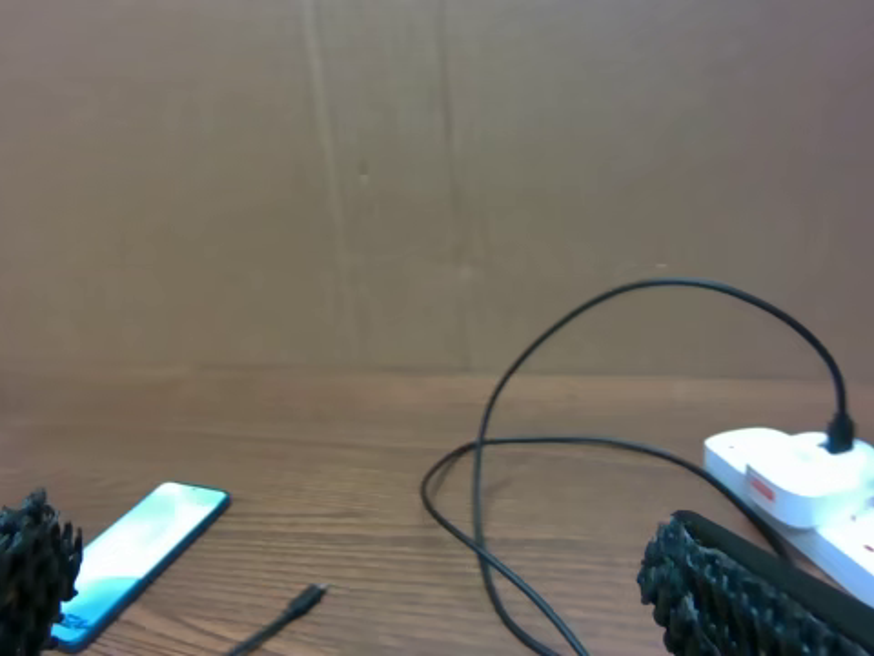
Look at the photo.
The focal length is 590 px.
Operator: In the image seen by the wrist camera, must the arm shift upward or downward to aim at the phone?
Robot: Looks like down.
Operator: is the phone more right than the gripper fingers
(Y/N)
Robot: N
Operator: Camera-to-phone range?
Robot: It's roughly 0.444m from the lens.
